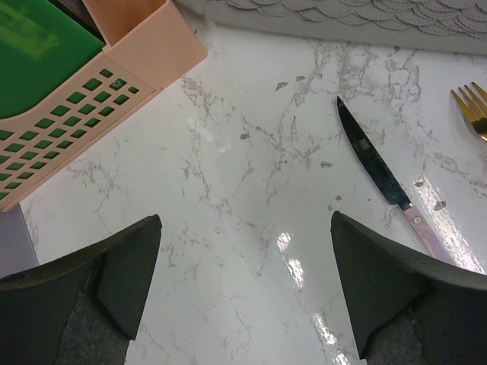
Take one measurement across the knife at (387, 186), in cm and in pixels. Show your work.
True size ≈ 1.7 cm
Edge pixels: (380, 192), (396, 180)
Apparent size = sqrt((396 - 380)^2 + (192 - 180)^2) = 20 px
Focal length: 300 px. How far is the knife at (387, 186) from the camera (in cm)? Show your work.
Distance = focal length * true size / apparent size = 300 * 1.7 / 20 = 25.5 cm
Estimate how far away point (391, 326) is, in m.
0.09
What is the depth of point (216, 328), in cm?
29.8
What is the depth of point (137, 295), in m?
0.12
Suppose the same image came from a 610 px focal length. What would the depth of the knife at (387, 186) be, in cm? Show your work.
Distance = focal length * true size / apparent size = 610 * 1.7 / 20 = 51.9 cm
